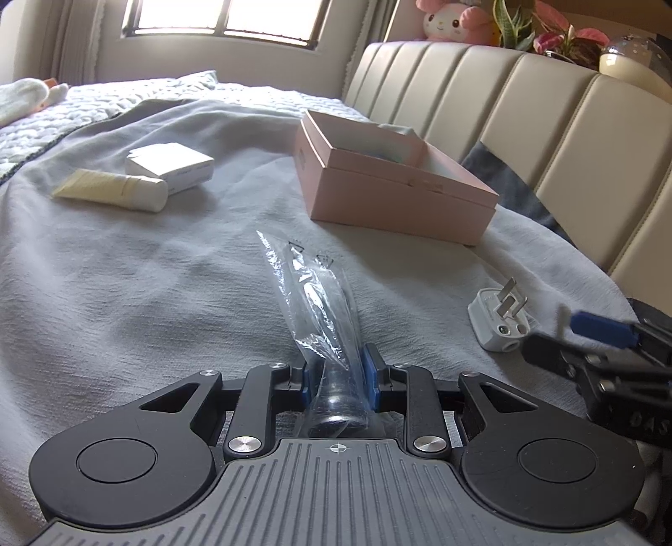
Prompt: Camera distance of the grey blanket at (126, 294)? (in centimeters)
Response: I'd estimate 14.8 centimetres.

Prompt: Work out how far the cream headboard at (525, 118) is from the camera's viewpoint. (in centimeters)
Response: About 43.3 centimetres.

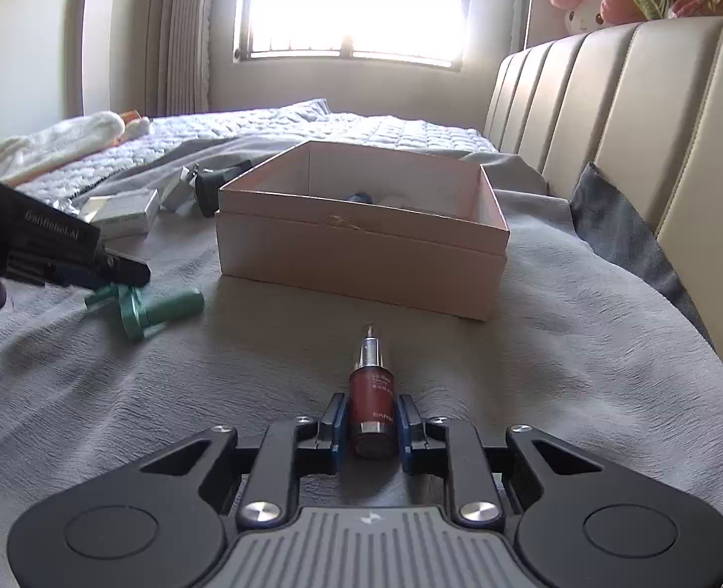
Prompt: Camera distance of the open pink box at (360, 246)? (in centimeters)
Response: I'd estimate 23.6 centimetres.

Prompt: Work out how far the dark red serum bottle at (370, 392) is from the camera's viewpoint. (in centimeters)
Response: About 13.6 centimetres.

